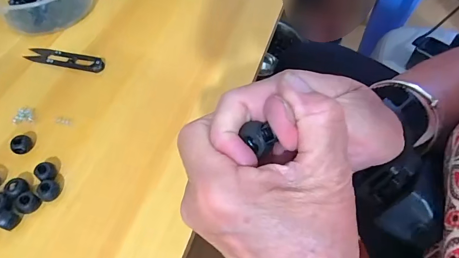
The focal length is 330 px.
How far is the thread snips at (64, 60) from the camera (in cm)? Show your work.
Edges: (26, 55), (104, 69)
Physical size ≈ 8.9 cm
Size in the image = sqrt((104 - 26)^2 + (69 - 55)^2) = 79 px
Depth = focal length * physical size / size in the image = 330 * 8.9 / 79 = 37.2 cm
